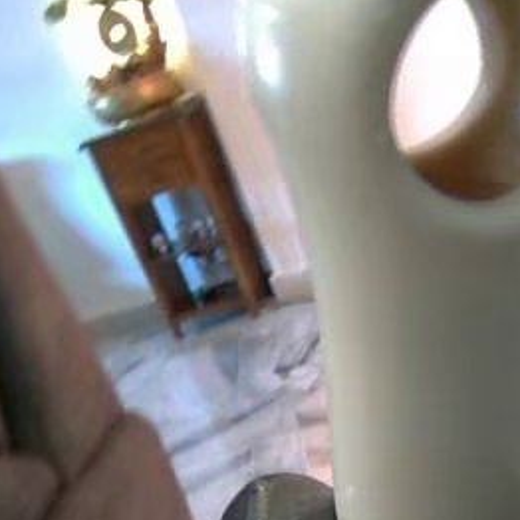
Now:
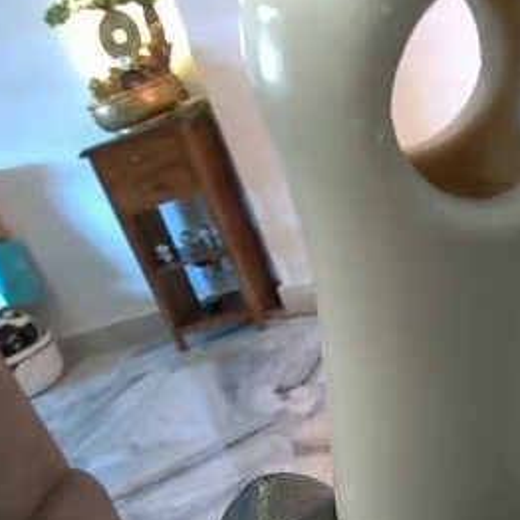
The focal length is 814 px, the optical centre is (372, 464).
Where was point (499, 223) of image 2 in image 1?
on the gripper
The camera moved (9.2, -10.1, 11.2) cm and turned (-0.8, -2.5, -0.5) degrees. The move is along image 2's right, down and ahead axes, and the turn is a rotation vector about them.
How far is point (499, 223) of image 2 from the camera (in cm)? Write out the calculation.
In image 1: it moves with the camera, so can't triangulate
Estimated depth ≈ 6.2 cm
